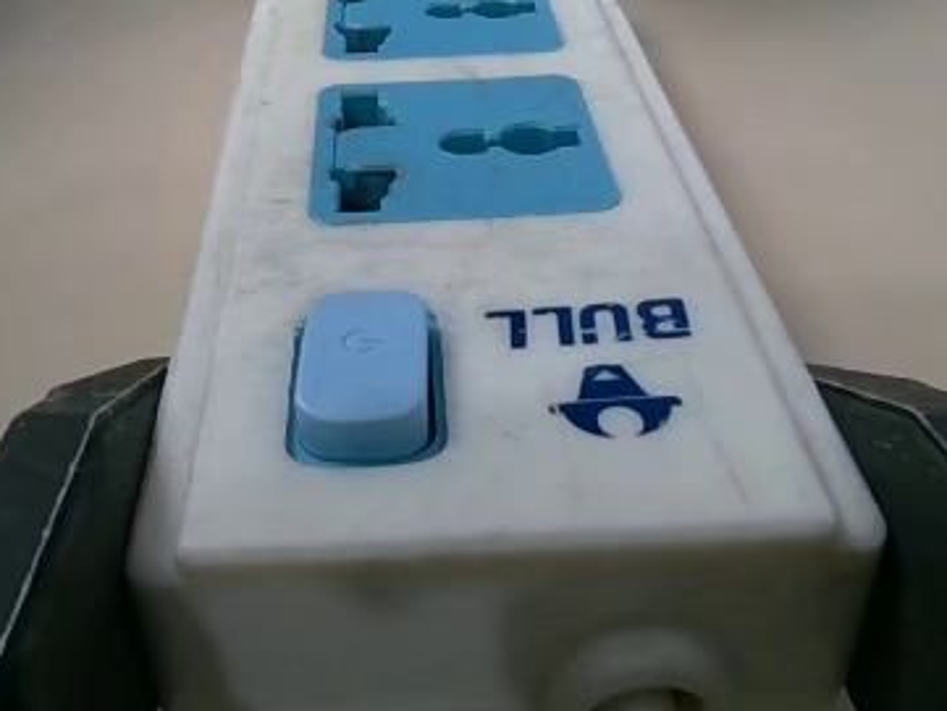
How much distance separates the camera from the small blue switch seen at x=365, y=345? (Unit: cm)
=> 8.1cm
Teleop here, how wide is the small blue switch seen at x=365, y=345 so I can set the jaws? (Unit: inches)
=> 0.4in
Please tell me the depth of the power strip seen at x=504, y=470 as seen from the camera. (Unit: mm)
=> 75mm
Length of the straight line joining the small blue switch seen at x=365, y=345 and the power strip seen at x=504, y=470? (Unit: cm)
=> 1.5cm
